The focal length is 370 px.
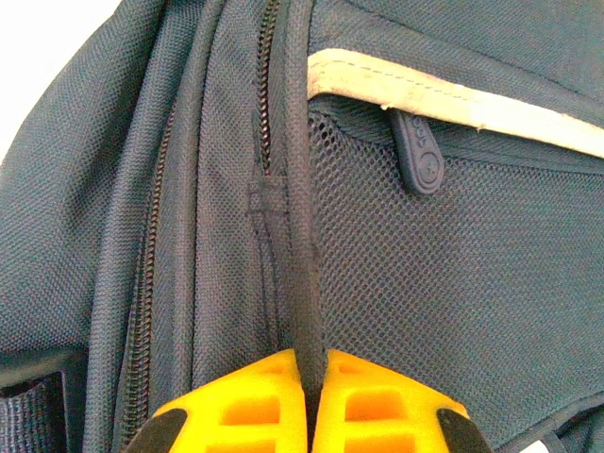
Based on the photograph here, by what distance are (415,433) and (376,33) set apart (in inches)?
3.59

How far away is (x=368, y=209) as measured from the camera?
0.100m

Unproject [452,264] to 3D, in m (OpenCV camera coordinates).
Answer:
(0.046, 0.011, 0.114)

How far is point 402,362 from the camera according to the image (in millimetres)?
107

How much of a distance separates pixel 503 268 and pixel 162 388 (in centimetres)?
11.2

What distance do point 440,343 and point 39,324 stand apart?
111 mm

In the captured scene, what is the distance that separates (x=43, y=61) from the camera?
139 millimetres

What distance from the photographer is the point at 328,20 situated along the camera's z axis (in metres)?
0.090

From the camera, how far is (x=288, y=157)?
8.1cm

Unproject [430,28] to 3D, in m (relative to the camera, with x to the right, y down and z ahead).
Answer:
(0.039, -0.061, 0.111)

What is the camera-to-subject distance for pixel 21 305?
0.300ft

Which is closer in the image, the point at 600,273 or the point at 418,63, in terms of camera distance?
the point at 418,63

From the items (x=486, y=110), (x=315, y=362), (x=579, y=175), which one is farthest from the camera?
(x=579, y=175)

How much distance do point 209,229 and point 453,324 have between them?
79 mm

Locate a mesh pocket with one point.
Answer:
[453,274]

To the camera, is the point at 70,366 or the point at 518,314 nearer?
the point at 70,366

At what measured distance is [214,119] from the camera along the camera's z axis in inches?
3.82

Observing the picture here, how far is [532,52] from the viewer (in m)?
0.133

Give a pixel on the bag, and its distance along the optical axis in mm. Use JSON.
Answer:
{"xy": [300, 283], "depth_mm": 77}
